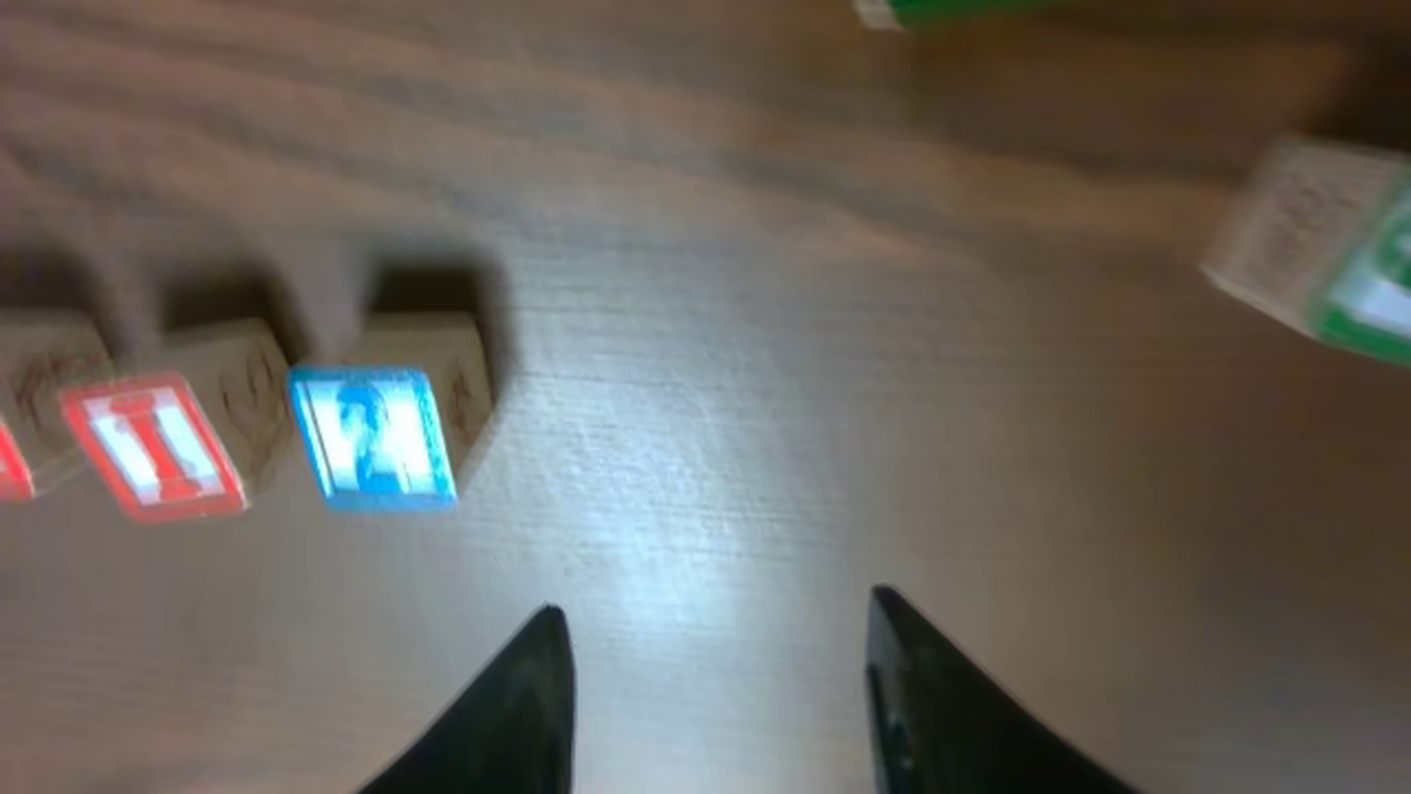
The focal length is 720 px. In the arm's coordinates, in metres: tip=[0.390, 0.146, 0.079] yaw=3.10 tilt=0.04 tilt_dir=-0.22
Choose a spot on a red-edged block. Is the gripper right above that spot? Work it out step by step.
Red-edged block: pixel (144, 433)
Going straight down, the gripper lands at: (713, 392)
Offset right in the image ≈ -0.118 m
Offset up in the image ≈ 0.001 m
Image right, in the arm's axes = (cos(yaw), sin(yaw)) = (cos(3.10), sin(3.10)) = (-0.999, 0.042)
Image up, in the arm's axes = (-sin(yaw), cos(yaw)) = (-0.042, -0.999)
Move = offset right · image right + offset up · image up = -0.118 · (-0.999, 0.042) + 0.001 · (-0.042, -0.999) = (0.118, -0.006) m
Target = tip + move = (0.390, 0.146) + (0.118, -0.006) = (0.508, 0.140) m
Distance to move = √(0.118² + (-0.006)²) = 0.118 m
Lined up (within 0.02 m)? 0.118 ≥ 0.02, so no
